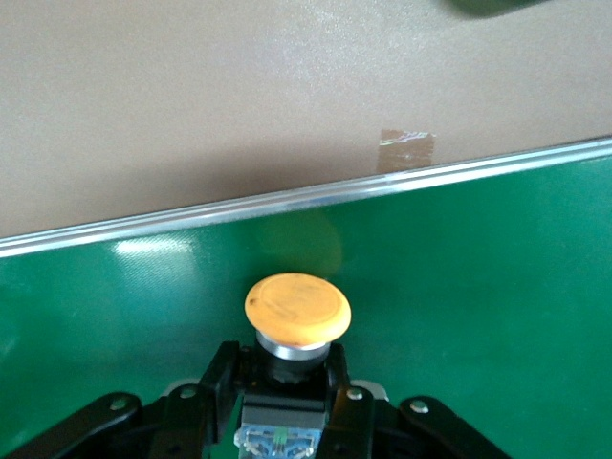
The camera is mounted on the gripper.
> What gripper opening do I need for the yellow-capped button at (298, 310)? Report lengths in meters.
0.039 meters
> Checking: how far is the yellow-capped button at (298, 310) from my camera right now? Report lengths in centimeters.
13.4 centimeters
